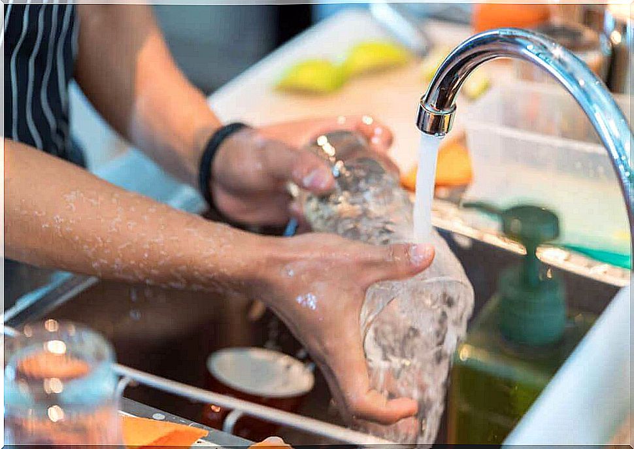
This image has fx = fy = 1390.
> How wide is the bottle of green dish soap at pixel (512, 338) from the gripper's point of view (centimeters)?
7.5 centimeters
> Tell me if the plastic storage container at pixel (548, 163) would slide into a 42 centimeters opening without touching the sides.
yes
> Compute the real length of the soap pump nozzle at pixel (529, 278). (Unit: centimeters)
10.6 centimeters
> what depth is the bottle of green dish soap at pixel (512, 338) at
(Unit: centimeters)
104.4 centimeters
